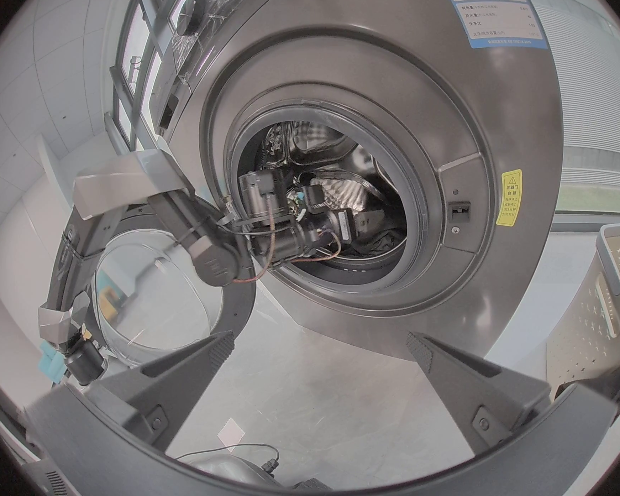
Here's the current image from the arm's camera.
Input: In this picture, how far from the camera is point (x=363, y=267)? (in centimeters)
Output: Approx. 36 centimeters.
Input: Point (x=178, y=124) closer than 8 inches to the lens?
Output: No.
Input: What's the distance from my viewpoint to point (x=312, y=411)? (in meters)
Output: Approx. 0.43 meters.
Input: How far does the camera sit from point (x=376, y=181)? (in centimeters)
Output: Approx. 45 centimeters.
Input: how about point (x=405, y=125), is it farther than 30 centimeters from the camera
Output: No.
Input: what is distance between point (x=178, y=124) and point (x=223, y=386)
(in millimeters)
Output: Approx. 849 millimeters.
